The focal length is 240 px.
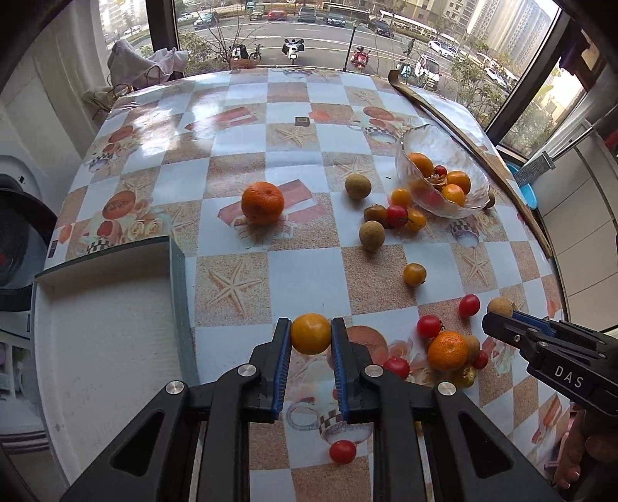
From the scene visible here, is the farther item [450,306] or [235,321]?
[450,306]

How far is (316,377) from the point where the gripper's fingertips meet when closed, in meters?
0.070

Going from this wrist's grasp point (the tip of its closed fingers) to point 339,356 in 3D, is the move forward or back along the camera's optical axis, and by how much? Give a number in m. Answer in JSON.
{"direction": "back", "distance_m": 0.040}

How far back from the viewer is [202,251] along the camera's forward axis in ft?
0.660

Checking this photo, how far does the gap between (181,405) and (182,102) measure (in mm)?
425

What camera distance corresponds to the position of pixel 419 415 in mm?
63

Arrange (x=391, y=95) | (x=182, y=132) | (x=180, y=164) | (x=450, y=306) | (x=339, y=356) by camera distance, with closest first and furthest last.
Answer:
(x=339, y=356) < (x=450, y=306) < (x=180, y=164) < (x=182, y=132) < (x=391, y=95)

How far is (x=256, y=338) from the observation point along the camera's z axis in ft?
0.590

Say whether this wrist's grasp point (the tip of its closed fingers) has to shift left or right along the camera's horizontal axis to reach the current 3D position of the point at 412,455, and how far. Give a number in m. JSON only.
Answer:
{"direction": "right", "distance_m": 0.025}

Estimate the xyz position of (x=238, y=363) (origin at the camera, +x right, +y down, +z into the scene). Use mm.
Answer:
(-58, 79, 170)

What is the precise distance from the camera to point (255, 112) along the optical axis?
28.3cm

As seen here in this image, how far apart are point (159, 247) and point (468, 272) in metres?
0.314

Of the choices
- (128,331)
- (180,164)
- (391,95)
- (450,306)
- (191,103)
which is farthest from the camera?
(391,95)

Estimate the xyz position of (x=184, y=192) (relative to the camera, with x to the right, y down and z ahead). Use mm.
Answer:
(-135, -76, 222)

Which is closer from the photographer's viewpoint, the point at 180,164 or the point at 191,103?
the point at 180,164

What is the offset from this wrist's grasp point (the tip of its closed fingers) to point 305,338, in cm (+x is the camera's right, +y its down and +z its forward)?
(-0.3, 0.1, -2.0)

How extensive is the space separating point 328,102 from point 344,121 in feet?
0.190

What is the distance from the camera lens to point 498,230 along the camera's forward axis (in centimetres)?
26.1

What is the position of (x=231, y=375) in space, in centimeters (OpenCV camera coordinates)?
(-2.8, 3.9, 7.4)

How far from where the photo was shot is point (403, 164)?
218mm

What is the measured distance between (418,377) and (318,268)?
0.443 ft

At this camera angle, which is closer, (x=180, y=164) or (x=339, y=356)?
(x=339, y=356)

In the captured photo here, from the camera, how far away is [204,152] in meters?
0.246

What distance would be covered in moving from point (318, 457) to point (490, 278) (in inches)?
10.49

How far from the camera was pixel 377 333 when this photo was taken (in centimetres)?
19.3

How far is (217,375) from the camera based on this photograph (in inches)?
6.46

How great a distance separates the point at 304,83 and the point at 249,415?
44.0 centimetres
